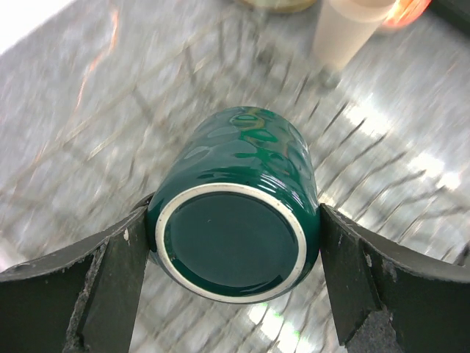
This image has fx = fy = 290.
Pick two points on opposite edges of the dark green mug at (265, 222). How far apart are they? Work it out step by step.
True span ≈ 7.6 cm
Opposite edges: (173, 164), (317, 255)
Span in the image = √((317 − 173)² + (255 − 164)²) = 170 px
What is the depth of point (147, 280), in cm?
37.1
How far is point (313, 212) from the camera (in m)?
0.123
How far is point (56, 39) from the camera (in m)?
0.454
